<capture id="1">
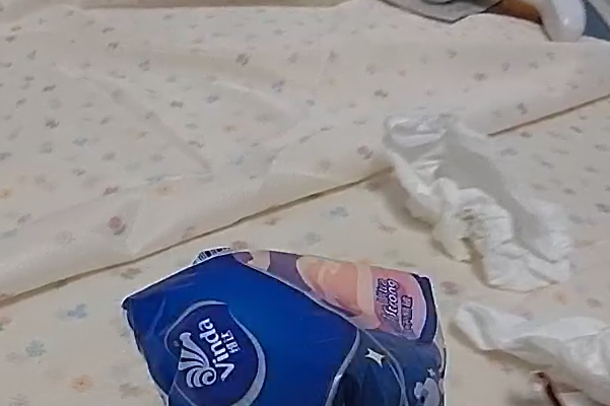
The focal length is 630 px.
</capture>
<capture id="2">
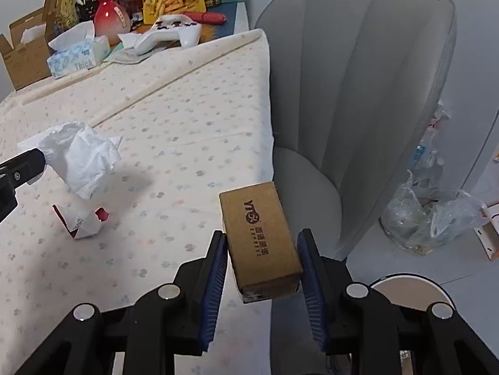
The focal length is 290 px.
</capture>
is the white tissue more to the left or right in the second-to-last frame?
right
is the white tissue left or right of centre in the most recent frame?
left
